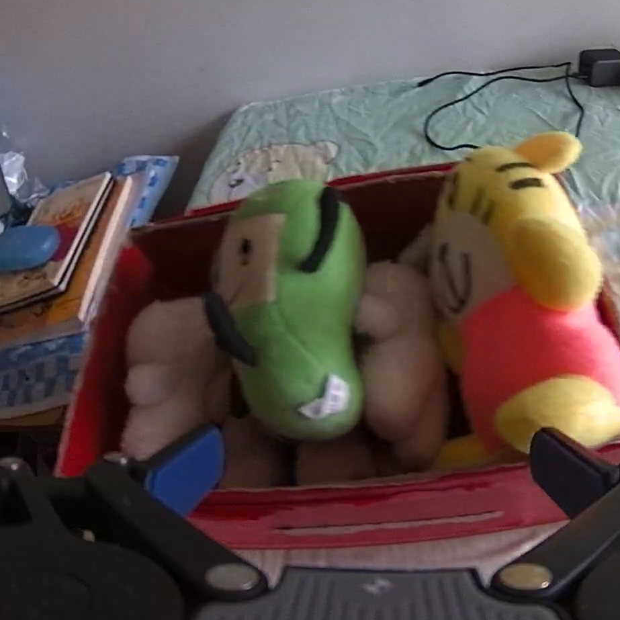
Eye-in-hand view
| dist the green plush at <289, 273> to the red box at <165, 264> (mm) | 170 |
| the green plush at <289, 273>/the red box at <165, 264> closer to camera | green plush |
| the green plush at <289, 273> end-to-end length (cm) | 12.2 |
